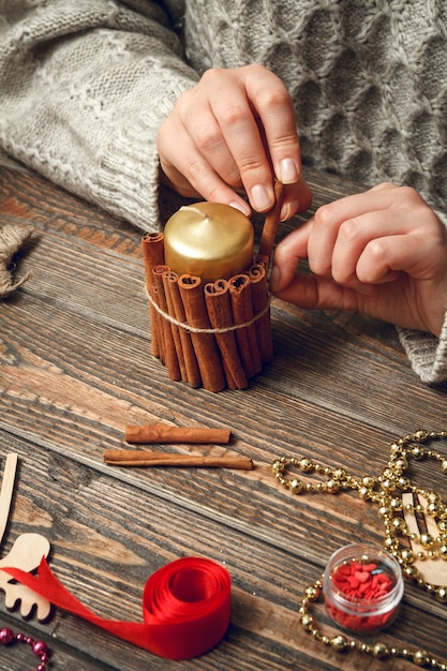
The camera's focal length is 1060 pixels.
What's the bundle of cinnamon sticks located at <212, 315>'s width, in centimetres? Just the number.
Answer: 8.6
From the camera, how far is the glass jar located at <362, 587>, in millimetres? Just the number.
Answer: 619
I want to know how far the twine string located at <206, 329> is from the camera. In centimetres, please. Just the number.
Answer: 69.9
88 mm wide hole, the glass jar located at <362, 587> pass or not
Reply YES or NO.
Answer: YES
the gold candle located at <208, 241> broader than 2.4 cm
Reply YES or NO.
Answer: YES
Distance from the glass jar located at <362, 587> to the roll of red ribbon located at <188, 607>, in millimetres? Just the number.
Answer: 103
